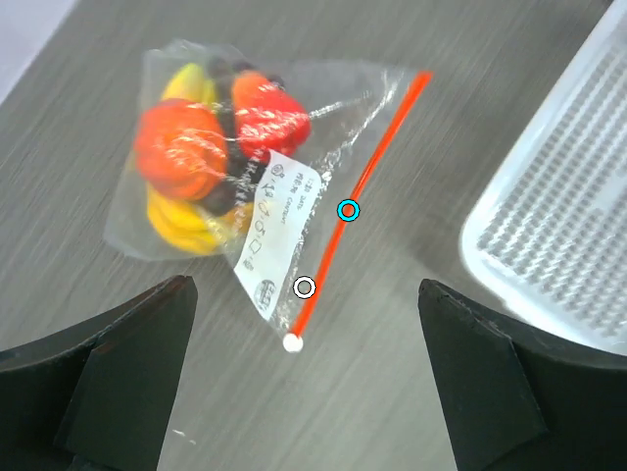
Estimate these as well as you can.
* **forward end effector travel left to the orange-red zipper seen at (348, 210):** 19.8 cm.
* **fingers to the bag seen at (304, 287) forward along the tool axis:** 13.8 cm.
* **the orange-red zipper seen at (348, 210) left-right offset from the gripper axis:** 4.0 cm to the right.
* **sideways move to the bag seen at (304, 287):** 0.6 cm to the left.
